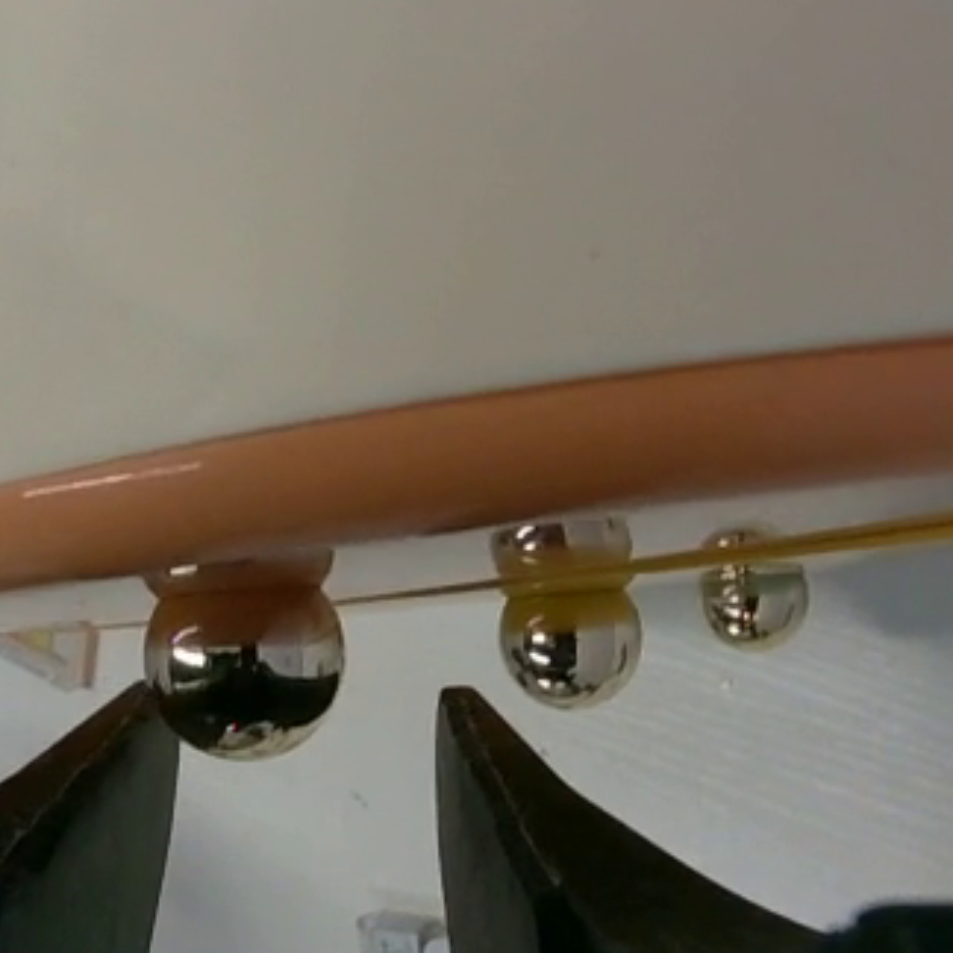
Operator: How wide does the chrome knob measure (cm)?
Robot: 2.0 cm
